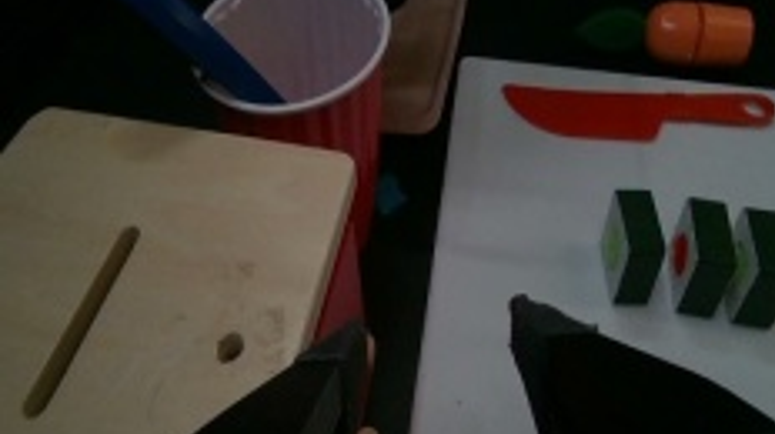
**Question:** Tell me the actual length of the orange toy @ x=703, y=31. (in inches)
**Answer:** around 3.0in

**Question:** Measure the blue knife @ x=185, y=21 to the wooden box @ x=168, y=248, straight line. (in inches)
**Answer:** around 2.6in

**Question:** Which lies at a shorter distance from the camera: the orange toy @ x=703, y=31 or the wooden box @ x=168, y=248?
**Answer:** the wooden box

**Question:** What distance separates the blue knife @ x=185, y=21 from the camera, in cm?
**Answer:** around 19.0cm

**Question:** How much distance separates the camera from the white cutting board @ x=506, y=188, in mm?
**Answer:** around 324mm

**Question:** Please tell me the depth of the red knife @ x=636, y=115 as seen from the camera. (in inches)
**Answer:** around 14.1in

